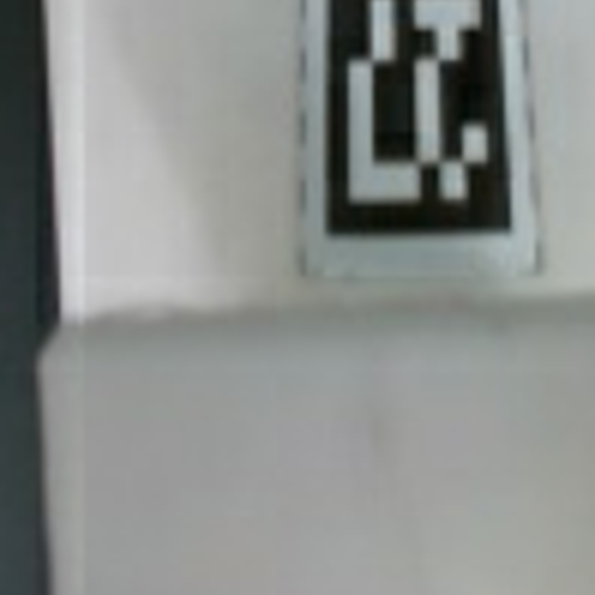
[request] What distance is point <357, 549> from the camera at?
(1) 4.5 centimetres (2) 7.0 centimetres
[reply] (2)
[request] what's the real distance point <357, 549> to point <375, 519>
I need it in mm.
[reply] 2 millimetres.
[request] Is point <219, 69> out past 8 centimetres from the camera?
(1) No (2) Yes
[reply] (2)
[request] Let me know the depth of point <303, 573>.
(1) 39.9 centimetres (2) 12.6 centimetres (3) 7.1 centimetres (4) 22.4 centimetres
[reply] (3)
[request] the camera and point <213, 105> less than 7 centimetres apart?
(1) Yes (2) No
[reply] (2)
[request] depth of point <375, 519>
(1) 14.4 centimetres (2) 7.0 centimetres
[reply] (2)
